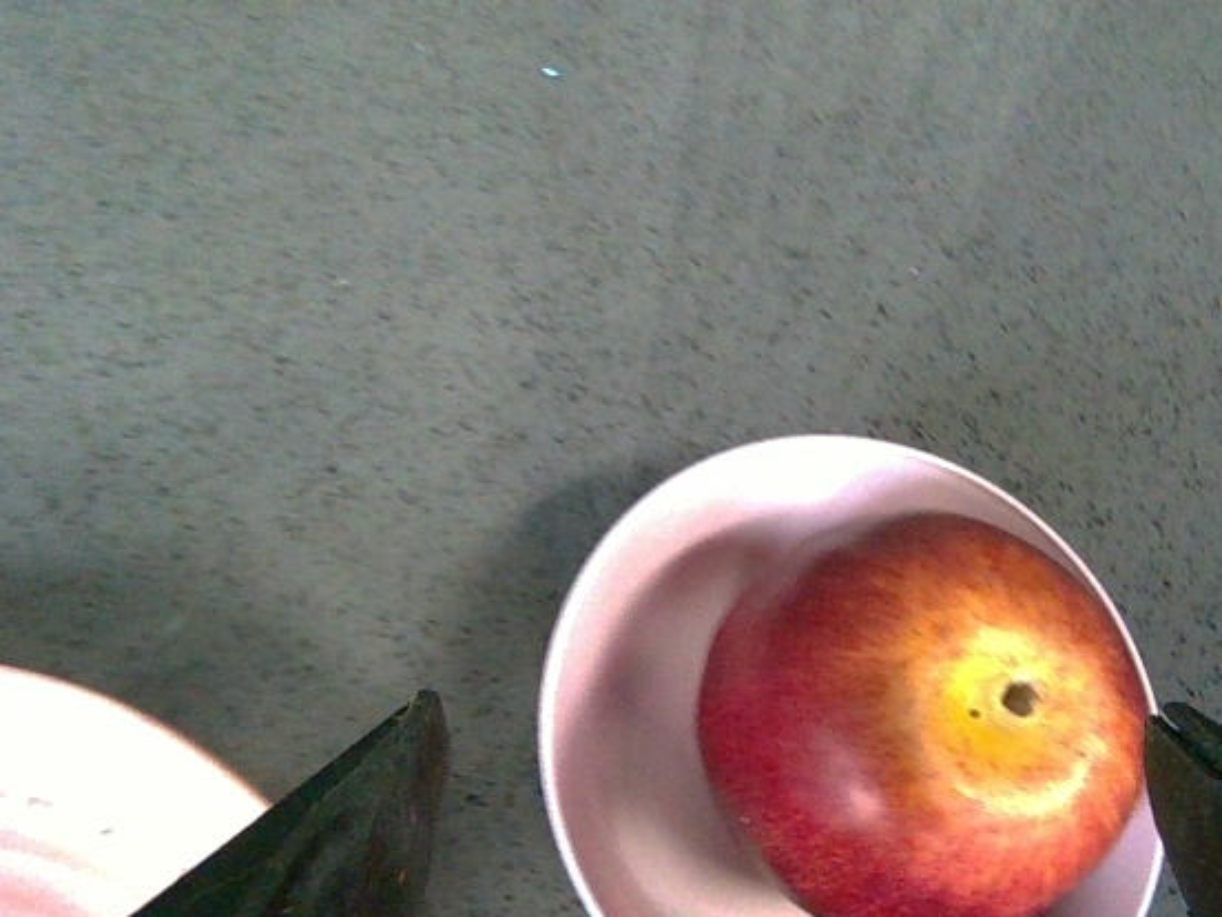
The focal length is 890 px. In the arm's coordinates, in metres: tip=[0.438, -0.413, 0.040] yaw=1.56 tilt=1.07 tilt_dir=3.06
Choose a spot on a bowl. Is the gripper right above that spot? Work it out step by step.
Bowl: at (116, 807)
Where the gripper would land: (682, 879)
Offset right in the image ≈ -0.105 m
Offset up in the image ≈ 0.006 m
Image right, in the arm's axes = (cos(yaw), sin(yaw)) = (cos(1.56), sin(1.56)) = (0.011, 1.000)
Image up, in the arm's axes = (-sin(yaw), cos(yaw)) = (-1.000, 0.011)
Move = offset right × image right + offset up × image up = -0.105 × (0.011, 1.000) + 0.006 × (-1.000, 0.011) = (-0.007, -0.105) m
New position = tip + move = (0.438, -0.413) + (-0.007, -0.105) = (0.431, -0.518) m
Distance to move = √((-0.007)² + (-0.105)²) = 0.105 m
Lined up (within 0.02 m)? 0.105 ≥ 0.02, so no
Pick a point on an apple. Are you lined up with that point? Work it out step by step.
Apple: at (922, 698)
Where the gripper would land: (682, 879)
Offset right in the image ≈ 0.029 m
Offset up in the image ≈ 0.015 m
Image right, in the arm's axes = (cos(yaw), sin(yaw)) = (cos(1.56), sin(1.56)) = (0.011, 1.000)
Image up, in the arm's axes = (-sin(yaw), cos(yaw)) = (-1.000, 0.011)
Move = offset right × image right + offset up × image up = 0.029 × (0.011, 1.000) + 0.015 × (-1.000, 0.011) = (-0.015, 0.029) m
New position = tip + move = (0.438, -0.413) + (-0.015, 0.029) = (0.423, -0.384) m
Distance to move = √((-0.015)² + 0.029²) = 0.033 m
Lined up (within 0.02 m)? 0.033 ≥ 0.02, so no
